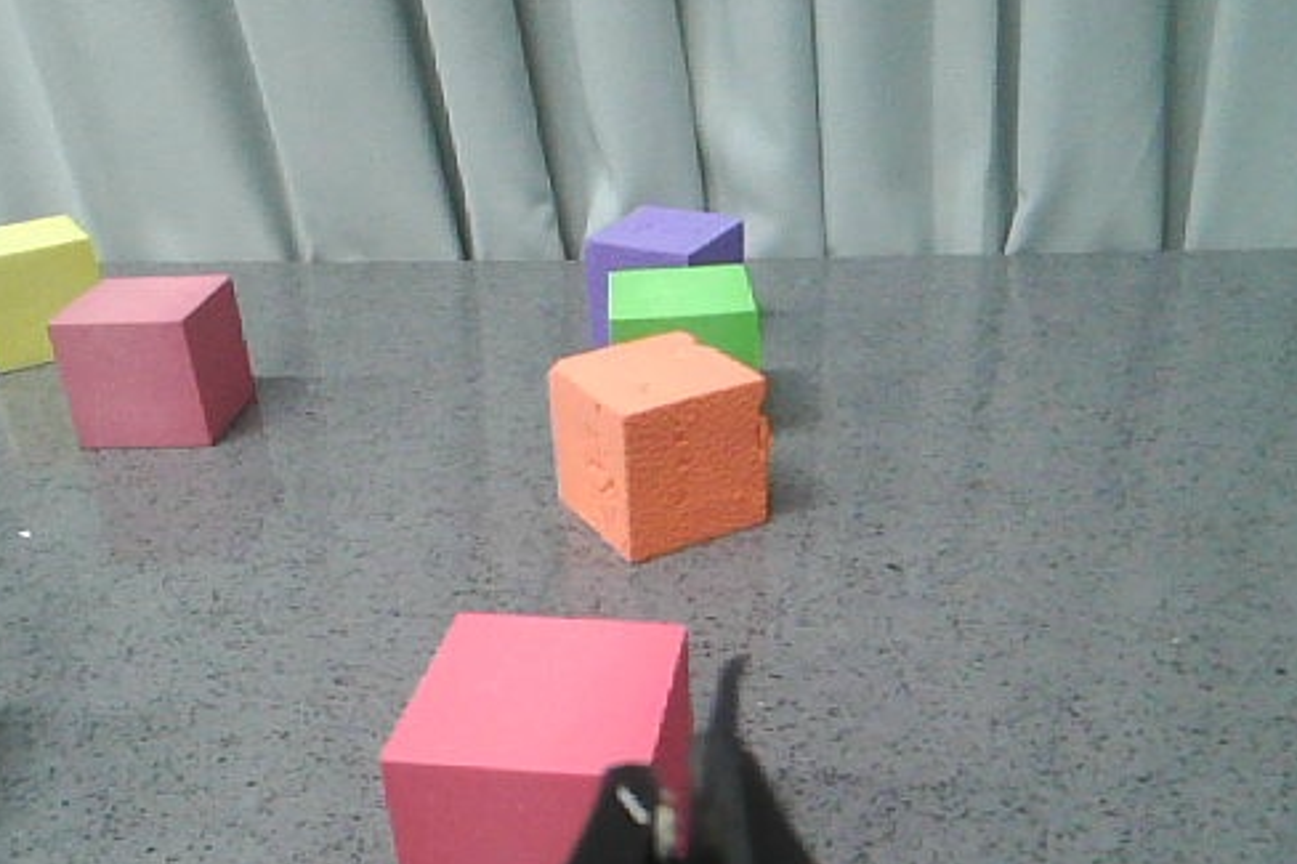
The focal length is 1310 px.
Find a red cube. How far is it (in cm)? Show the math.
Pixel: (150, 352)
Endpoints: (60, 364), (249, 359)
Apparent size = sqrt((249 - 60)^2 + (364 - 359)^2) = 189 px
Physical size: about 8.2 cm
Depth = focal length * physical size / apparent size = 1310 * 8.2 / 189 = 56.8 cm
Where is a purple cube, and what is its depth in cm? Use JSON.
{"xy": [652, 237], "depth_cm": 63.5}
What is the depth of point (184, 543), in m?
0.510
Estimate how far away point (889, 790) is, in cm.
36.4
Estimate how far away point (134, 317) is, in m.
0.564
